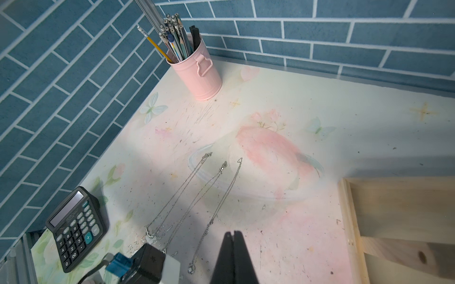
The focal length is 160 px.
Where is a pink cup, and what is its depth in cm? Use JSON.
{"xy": [196, 71], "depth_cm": 36.4}
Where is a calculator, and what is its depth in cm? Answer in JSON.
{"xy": [76, 225], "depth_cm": 38.3}
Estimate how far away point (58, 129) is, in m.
0.449
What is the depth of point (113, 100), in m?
0.526
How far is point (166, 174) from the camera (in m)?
0.384
